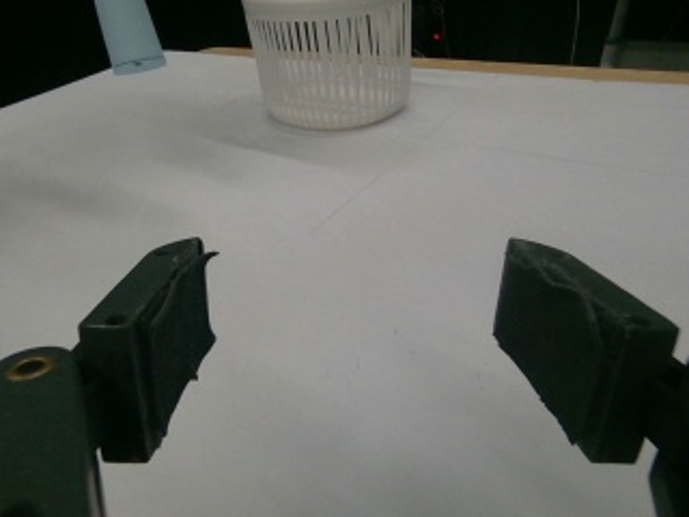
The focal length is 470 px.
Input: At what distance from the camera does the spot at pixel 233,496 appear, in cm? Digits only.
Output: 14.5
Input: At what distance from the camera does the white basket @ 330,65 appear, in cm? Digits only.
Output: 32.7
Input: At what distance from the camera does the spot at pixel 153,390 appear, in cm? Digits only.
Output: 7.3
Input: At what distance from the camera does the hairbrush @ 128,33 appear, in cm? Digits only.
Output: 24.2
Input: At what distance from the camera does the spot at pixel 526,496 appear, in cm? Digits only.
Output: 13.9
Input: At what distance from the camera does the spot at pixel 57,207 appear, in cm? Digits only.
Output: 31.0
